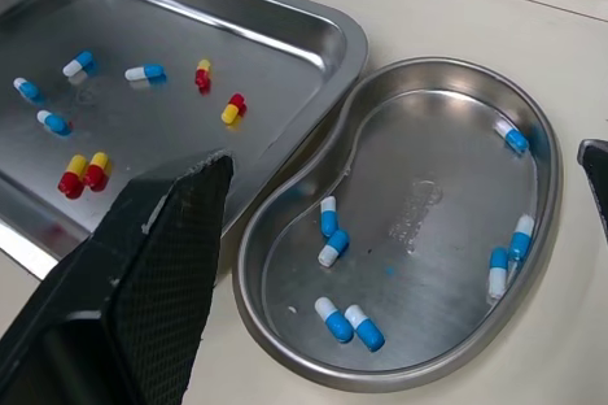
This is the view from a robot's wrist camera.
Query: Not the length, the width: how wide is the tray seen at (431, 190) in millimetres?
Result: 110 millimetres, roughly.
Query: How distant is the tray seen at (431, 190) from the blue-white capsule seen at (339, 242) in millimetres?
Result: Close to 54 millimetres.
